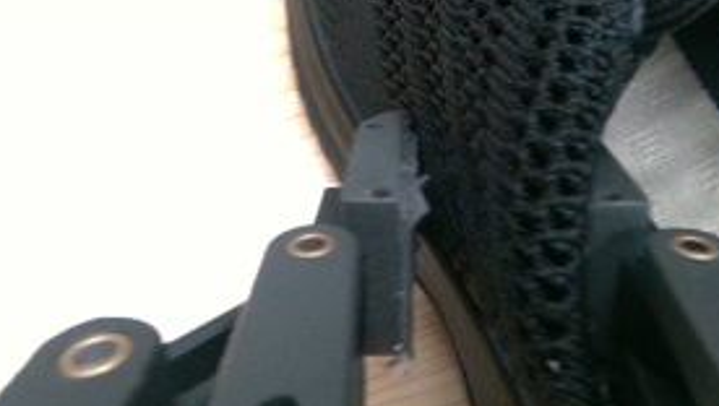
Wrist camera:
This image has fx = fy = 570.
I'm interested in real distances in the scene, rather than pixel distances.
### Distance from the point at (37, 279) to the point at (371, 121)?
Approx. 8.2 cm

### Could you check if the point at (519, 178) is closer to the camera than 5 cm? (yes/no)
No

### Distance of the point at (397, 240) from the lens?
Approx. 8.5 cm

